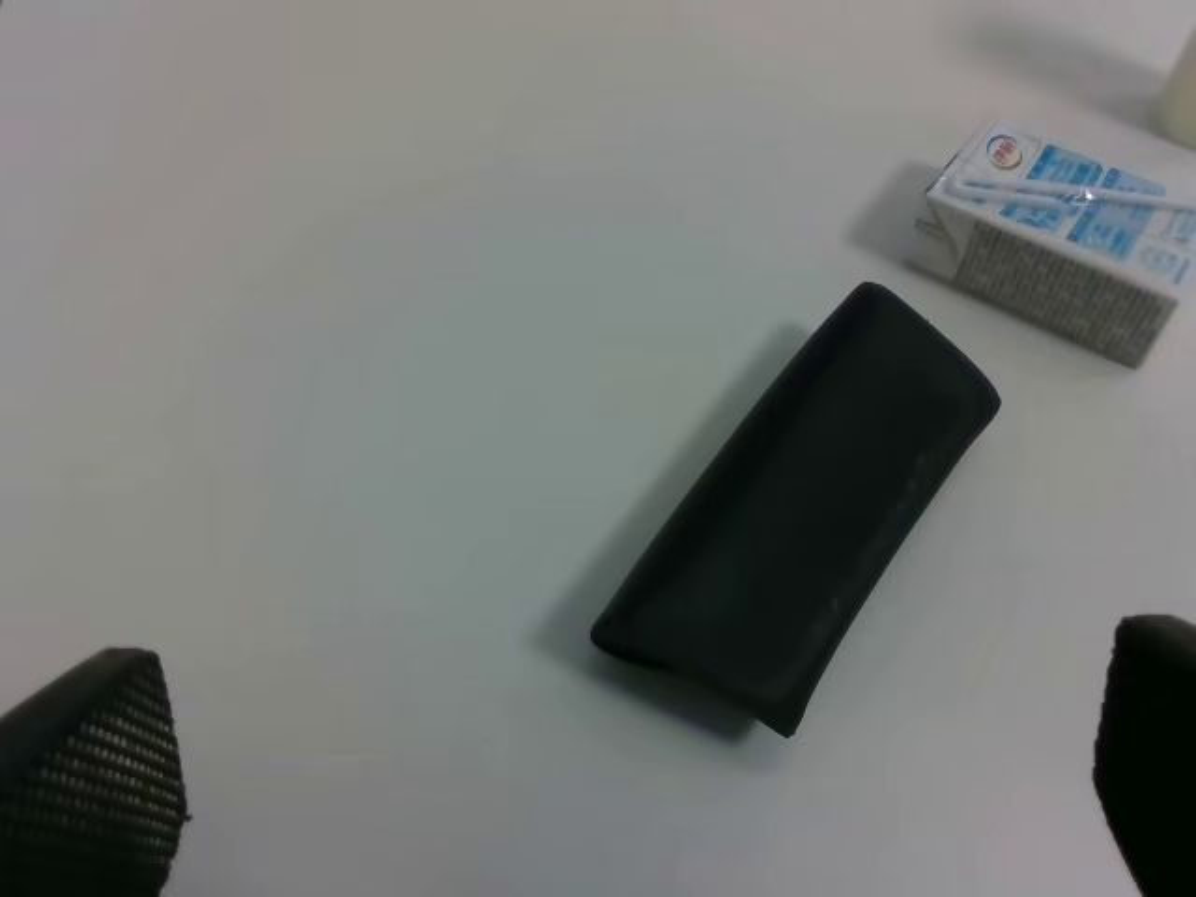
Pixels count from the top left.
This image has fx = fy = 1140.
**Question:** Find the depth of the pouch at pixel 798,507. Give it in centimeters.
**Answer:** Looks like 38.5 centimeters.

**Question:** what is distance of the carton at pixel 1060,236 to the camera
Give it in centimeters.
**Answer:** I'd estimate 45.3 centimeters.

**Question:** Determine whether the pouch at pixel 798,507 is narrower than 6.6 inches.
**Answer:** Yes.

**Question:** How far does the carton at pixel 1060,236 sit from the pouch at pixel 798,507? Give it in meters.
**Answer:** Around 0.168 meters.

